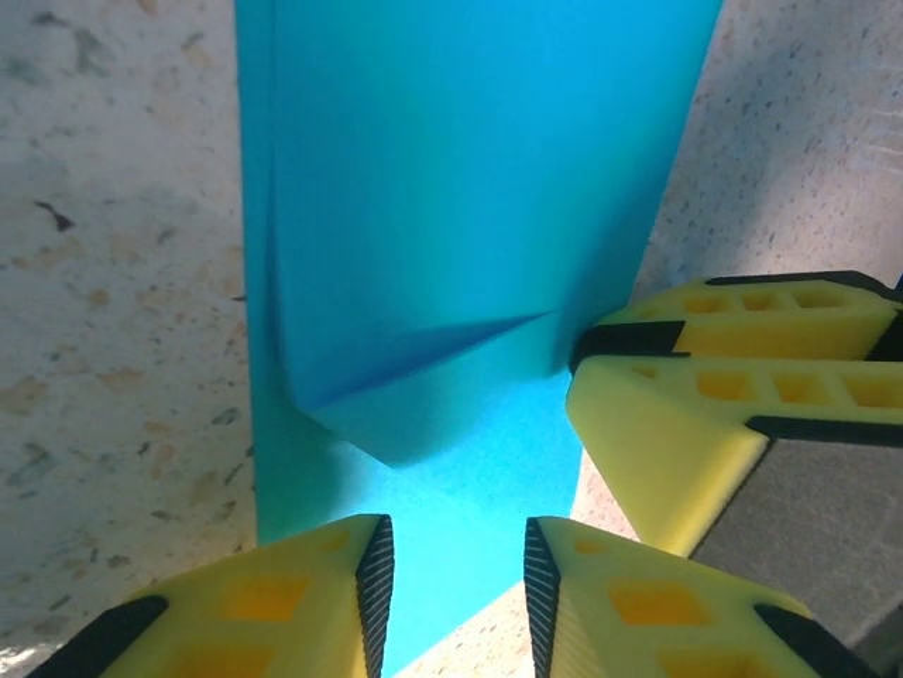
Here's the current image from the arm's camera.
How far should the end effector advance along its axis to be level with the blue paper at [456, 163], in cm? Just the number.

1.9

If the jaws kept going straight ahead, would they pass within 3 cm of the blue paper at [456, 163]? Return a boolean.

false

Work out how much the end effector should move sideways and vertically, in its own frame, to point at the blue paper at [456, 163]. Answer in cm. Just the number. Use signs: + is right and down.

[-0.1, -5.9]

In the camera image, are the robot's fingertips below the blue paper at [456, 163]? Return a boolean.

true

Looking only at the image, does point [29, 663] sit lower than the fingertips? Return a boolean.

true

